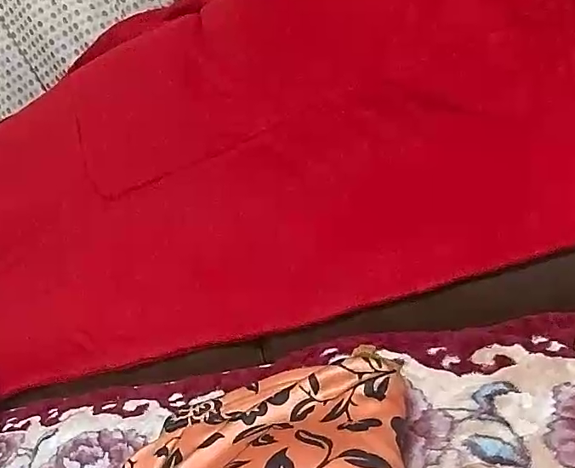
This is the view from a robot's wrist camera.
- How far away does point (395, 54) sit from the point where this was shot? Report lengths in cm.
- Estimated at 59.4 centimetres.
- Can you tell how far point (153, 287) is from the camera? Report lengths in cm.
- Looks like 67.2 centimetres.
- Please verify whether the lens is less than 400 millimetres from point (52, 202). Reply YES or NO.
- NO.
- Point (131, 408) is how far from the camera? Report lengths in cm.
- Approximately 57.6 centimetres.
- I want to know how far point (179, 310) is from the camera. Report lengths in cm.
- It's about 65.0 centimetres away.
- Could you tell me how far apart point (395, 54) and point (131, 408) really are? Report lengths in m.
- Approximately 0.524 metres.
